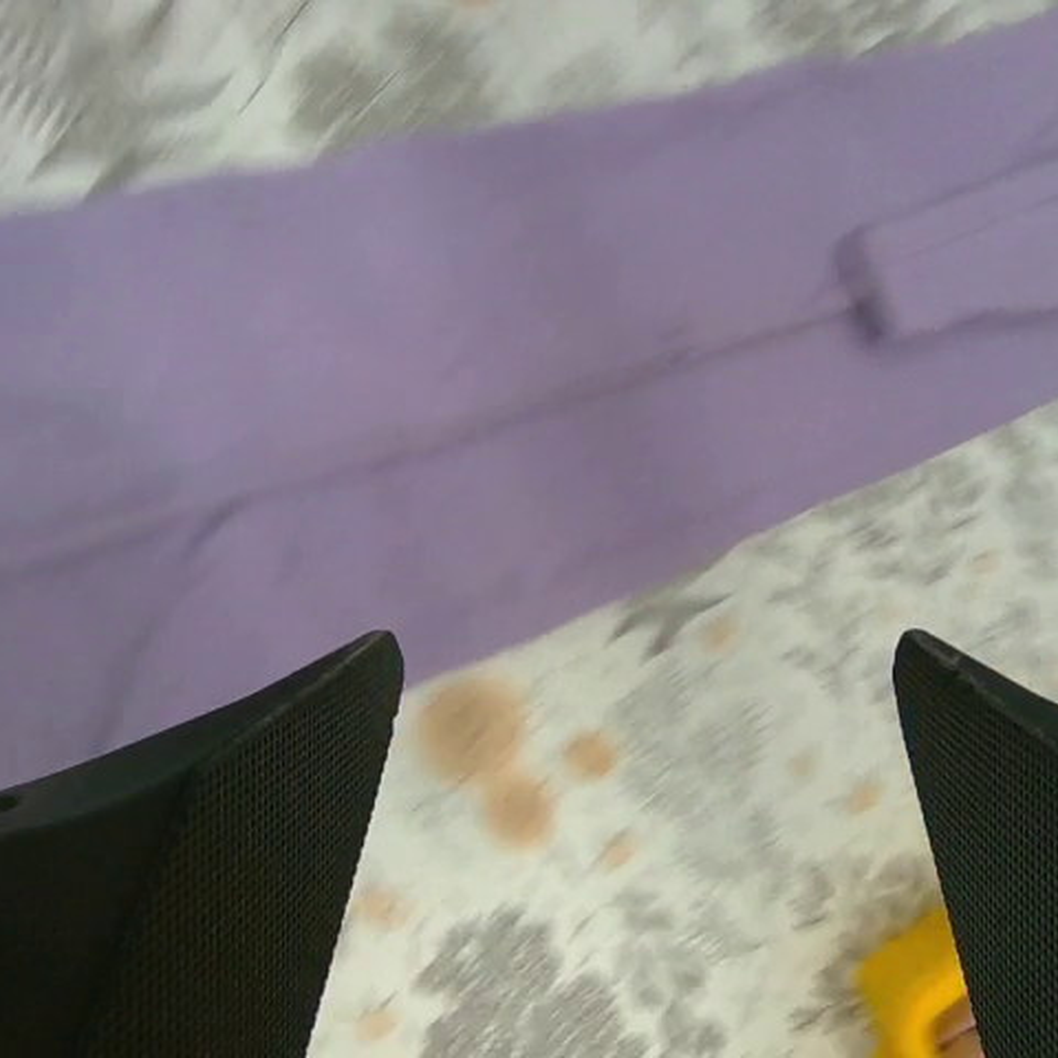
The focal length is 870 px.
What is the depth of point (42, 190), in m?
0.317
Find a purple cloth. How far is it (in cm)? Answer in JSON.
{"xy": [444, 391], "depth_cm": 36.8}
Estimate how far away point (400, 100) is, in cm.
36.7
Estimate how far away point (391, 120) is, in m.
0.365
